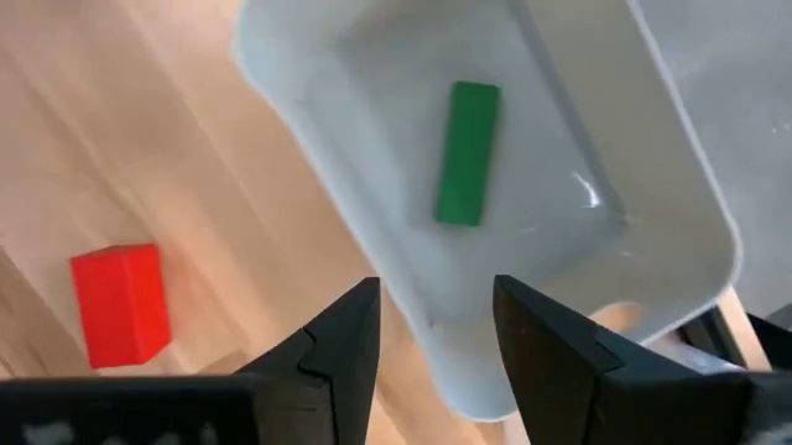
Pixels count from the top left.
With a barrier placed midway between the green bar and the orange-red block at (116,276), which side of it in the image, right or left, would the arm reach to grab the orange-red block at (116,276)? Format: JSON

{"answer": "left"}

Seen from the camera, in which direction would pushing the green bar sideways first bring it nearer to the orange-red block at (116,276): left or right? Format: JSON

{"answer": "left"}

